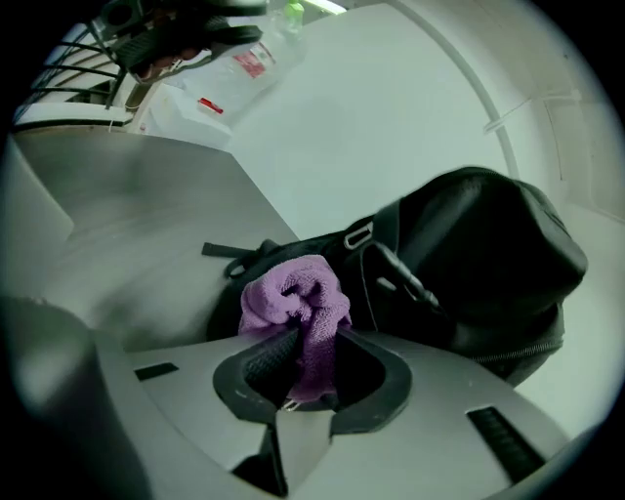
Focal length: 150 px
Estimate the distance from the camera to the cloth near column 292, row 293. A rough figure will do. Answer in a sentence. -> Looking through the camera, the cloth near column 292, row 293 is about 95 millimetres away.
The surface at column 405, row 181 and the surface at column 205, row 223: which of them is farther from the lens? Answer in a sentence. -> Measured from the camera, the farther of the surface at column 405, row 181 and the surface at column 205, row 223 is the surface at column 405, row 181.
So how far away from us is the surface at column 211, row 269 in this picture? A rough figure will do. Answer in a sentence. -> Along the camera's viewing axis, the surface at column 211, row 269 is 251 millimetres out.
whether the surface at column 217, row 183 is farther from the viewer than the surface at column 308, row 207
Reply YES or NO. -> NO
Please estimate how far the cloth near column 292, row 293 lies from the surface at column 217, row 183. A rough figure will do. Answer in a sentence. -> Going straight from the cloth near column 292, row 293 to the surface at column 217, row 183 covers 499 millimetres.
